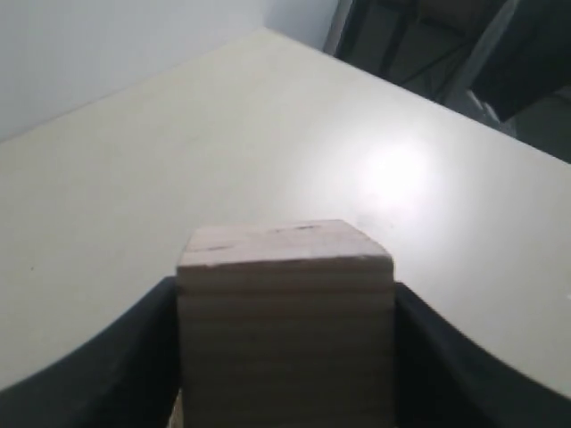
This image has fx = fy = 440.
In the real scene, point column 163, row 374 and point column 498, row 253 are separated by 57.4 cm, point to point.
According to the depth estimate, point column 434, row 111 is 86.1 cm from the camera.
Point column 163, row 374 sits 9.8 cm from the camera.
